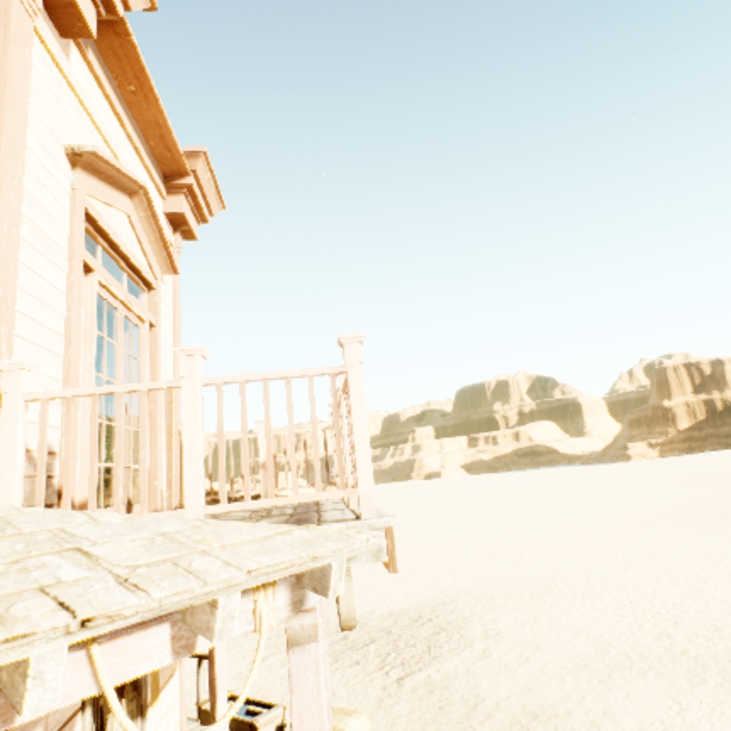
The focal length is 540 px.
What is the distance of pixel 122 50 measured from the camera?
4843mm

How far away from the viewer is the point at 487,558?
20846mm

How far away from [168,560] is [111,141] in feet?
14.2

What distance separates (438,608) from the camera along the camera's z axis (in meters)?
14.8

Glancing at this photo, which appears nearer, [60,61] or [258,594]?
[258,594]

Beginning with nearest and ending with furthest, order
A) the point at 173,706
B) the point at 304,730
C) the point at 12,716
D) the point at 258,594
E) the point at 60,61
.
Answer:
1. the point at 12,716
2. the point at 258,594
3. the point at 304,730
4. the point at 60,61
5. the point at 173,706

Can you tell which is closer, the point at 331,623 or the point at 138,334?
the point at 138,334

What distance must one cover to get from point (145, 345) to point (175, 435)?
4.92ft

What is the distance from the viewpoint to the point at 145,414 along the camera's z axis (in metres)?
3.11

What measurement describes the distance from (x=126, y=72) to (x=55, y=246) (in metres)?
2.31

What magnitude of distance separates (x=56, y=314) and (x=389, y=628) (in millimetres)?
12021

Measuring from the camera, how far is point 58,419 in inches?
152

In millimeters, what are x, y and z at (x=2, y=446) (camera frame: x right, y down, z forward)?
(-1902, 409, 2994)

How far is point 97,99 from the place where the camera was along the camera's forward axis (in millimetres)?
4886

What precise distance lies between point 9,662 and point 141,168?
18.6 ft

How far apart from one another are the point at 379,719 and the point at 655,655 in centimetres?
500

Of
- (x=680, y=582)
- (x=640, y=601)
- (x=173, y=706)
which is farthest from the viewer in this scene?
(x=680, y=582)

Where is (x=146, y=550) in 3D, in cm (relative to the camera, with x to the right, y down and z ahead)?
(-92, 77, 242)

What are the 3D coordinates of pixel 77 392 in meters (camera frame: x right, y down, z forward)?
(-1.58, 0.13, 3.09)

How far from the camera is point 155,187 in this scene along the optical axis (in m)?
6.72

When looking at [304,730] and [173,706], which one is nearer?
[304,730]

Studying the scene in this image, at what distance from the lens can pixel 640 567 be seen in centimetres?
1640

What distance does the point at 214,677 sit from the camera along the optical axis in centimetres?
792
